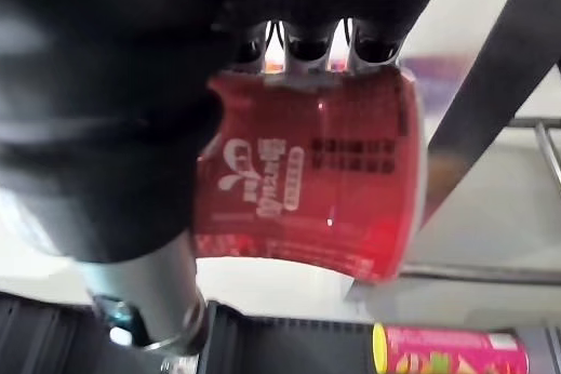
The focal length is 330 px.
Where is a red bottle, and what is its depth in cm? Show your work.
Pixel: (312, 173)
Edges: (303, 262), (320, 74)
Size in the image = √((320 − 303)² + (262 − 74)²) = 189 px
True size ≈ 5.5 cm
Depth = focal length × true size / size in the image = 330 × 5.5 / 189 = 9.6 cm
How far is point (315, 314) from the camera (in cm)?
74.0
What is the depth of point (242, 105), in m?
0.092
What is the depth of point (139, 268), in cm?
7.0
